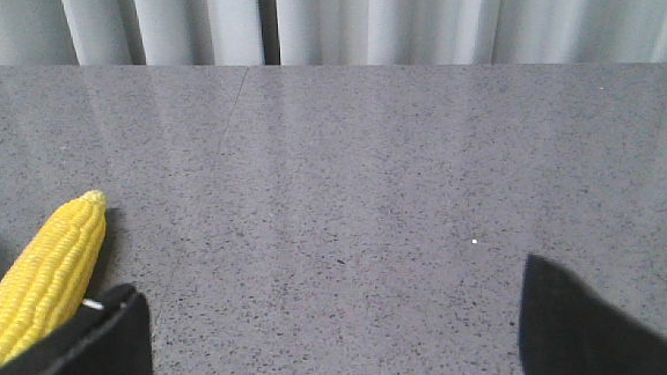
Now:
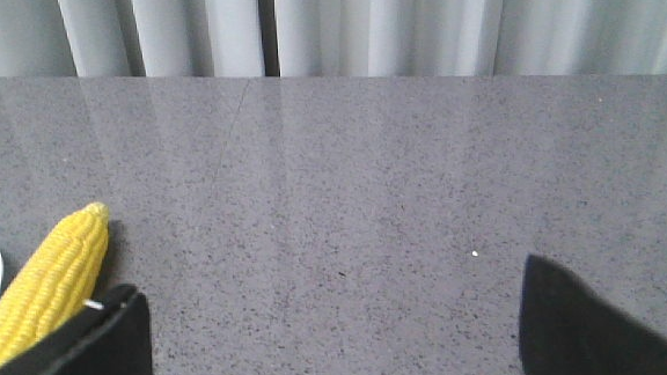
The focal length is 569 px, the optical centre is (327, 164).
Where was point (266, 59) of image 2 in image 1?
[266, 48]
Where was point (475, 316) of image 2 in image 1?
[474, 303]
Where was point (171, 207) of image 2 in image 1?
[170, 195]
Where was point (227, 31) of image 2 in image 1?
[226, 19]
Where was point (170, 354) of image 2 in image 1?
[168, 341]
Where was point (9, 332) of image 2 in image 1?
[6, 319]
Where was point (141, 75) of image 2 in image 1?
[141, 64]
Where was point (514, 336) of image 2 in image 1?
[513, 324]
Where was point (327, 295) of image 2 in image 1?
[325, 283]
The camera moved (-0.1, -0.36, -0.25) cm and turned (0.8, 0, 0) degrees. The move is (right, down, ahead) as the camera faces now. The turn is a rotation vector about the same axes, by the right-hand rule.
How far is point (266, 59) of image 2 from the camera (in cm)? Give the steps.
In image 1: (266, 48)
Lens distortion: small
With the camera's turn undone = (266, 48) rotated by (-0.8, 0, 0) degrees = (266, 56)
Shift in y = 56 - 59 = -3 px, too small to triangulate
Depth by eye ~ 73.8 cm
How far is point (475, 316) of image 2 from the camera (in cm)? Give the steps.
In image 1: (474, 303)
Lens distortion: small
With the camera's turn undone = (474, 303) rotated by (-0.8, 0, 0) degrees = (475, 311)
Shift in y = 311 - 316 = -5 px, too small to triangulate
Depth by eye ~ 39.1 cm
